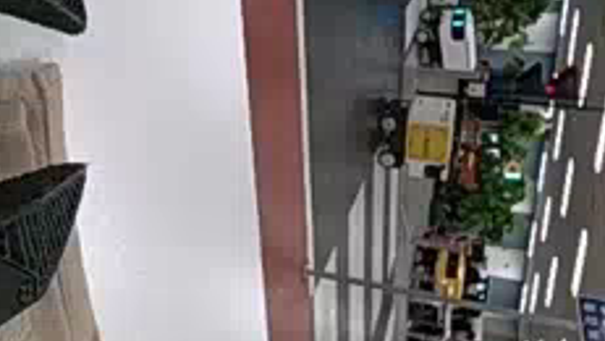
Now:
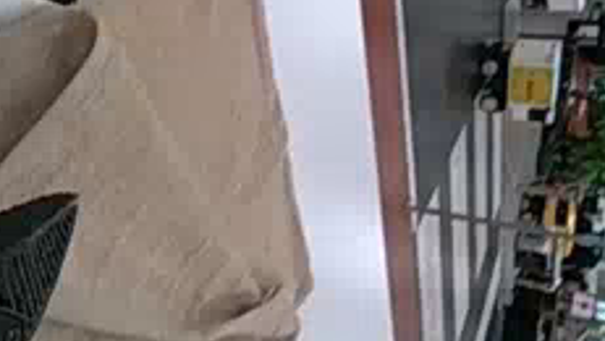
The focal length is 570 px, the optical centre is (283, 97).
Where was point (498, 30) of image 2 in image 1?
[397, 86]
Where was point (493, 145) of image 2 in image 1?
[390, 202]
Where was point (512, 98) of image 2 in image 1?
[409, 154]
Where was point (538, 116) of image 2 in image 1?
[433, 173]
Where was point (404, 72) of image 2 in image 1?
[305, 129]
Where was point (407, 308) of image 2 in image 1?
out of view
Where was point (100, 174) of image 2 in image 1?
out of view
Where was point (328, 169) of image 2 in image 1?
out of view
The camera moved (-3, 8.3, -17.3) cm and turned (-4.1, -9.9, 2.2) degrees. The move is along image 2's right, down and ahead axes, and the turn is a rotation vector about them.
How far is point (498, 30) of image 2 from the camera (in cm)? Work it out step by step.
Match in image 1: (397, 86)
Lens distortion: small
Corrected for the turn = (397, 86) rotated by (4.1, 9.9, -2.2) degrees = (504, 37)
Parallax in y = 37 − 30 = 7 px, too small to triangulate
Depth by eye ≈ 618.8 cm
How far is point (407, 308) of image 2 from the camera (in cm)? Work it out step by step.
Match in image 1: out of view, so can't triangulate
Depth by eye ≈ 395.5 cm
